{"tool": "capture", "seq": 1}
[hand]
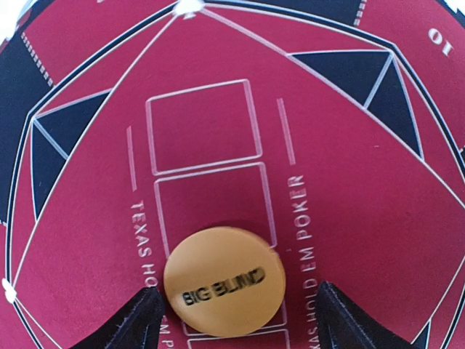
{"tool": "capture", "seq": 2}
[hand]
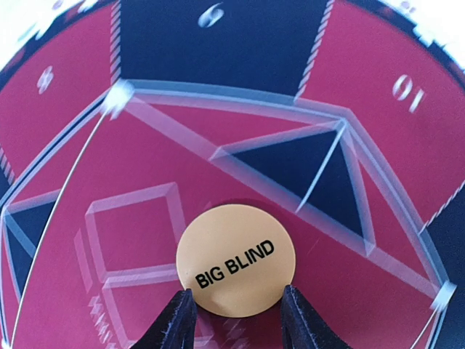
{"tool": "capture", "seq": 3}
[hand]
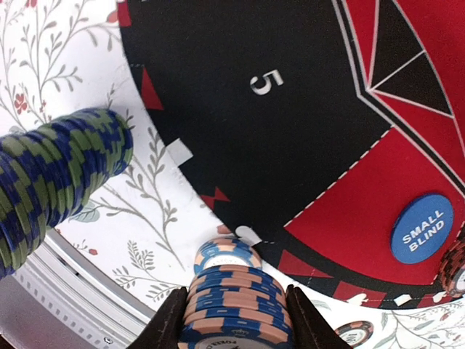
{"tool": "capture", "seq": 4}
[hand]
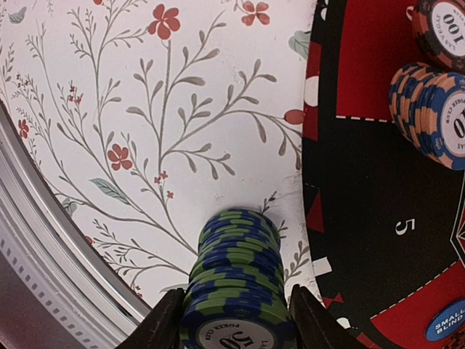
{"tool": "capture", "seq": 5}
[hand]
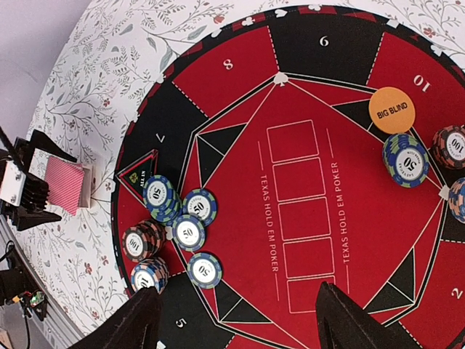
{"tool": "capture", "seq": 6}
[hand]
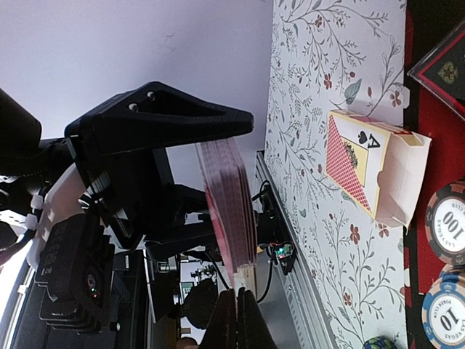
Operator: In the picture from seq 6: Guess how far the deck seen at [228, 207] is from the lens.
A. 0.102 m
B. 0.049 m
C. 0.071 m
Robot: A.
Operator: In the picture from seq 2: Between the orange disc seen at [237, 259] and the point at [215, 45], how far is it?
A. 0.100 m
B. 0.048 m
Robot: A.
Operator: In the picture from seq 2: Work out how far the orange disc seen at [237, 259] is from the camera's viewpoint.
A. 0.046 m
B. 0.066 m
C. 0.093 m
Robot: C.
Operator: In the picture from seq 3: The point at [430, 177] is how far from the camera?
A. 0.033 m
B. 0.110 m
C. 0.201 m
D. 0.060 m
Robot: B.
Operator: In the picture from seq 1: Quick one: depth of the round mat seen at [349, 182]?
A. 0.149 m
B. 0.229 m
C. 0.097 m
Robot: C.
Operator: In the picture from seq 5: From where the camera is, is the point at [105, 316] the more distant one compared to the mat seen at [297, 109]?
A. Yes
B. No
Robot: A.
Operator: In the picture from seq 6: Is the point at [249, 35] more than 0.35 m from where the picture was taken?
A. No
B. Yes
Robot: B.
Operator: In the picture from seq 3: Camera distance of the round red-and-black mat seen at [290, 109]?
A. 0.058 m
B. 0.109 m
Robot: B.
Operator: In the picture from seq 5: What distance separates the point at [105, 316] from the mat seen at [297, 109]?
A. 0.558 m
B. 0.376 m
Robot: B.
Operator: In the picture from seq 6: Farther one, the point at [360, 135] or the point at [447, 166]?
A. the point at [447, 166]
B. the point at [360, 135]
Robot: B.
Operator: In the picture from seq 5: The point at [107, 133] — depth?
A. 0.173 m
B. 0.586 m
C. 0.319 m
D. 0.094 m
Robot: C.
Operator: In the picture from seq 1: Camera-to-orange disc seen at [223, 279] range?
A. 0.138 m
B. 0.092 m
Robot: B.
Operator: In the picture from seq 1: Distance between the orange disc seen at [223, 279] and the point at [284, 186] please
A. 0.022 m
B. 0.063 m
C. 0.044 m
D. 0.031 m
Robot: C.
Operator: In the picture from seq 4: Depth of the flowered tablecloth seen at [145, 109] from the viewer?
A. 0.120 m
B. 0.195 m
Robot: A.
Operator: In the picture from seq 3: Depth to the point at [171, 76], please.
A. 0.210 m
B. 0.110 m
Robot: B.
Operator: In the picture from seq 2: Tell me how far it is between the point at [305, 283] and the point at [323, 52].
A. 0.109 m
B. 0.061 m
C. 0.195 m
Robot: A.
